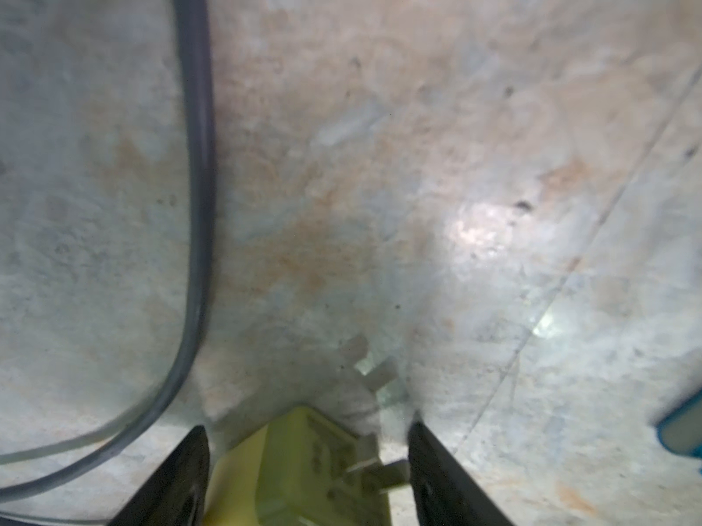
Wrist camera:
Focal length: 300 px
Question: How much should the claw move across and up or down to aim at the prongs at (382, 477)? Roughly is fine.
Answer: 22 mm to the right; 6 mm down

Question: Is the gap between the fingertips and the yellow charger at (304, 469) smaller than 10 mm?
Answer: no

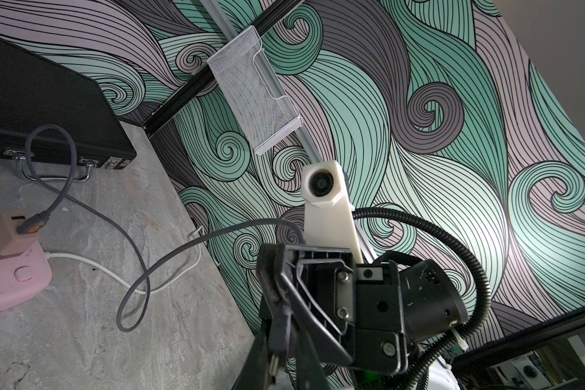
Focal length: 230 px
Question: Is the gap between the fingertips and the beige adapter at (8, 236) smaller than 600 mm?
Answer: yes

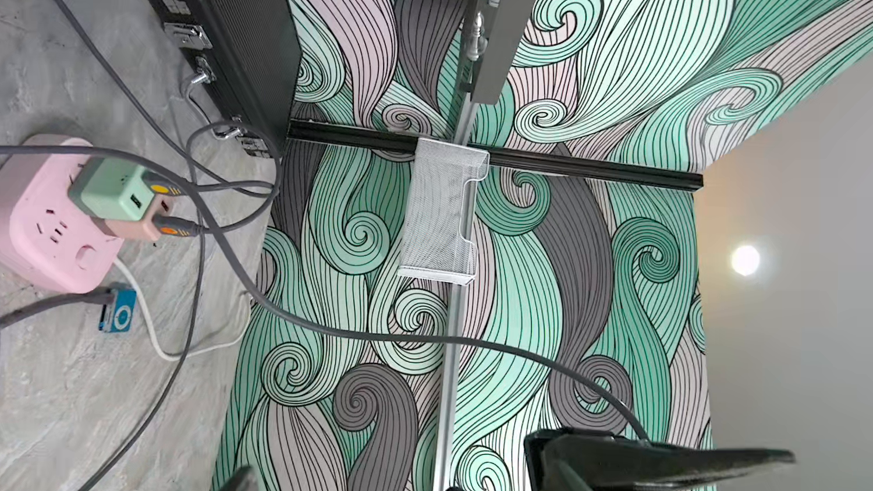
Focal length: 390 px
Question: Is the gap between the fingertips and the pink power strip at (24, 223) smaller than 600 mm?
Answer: yes

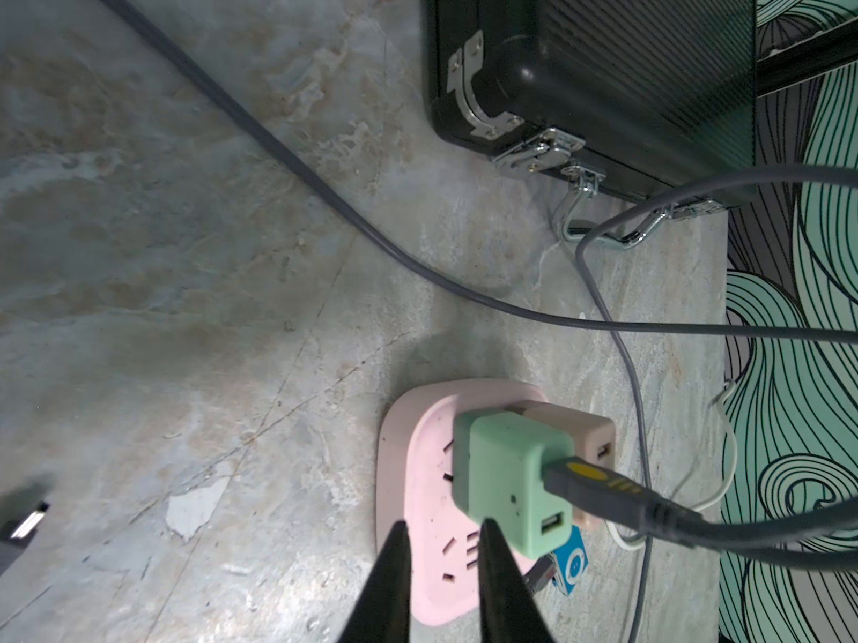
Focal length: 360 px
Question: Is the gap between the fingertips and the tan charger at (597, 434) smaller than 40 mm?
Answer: no

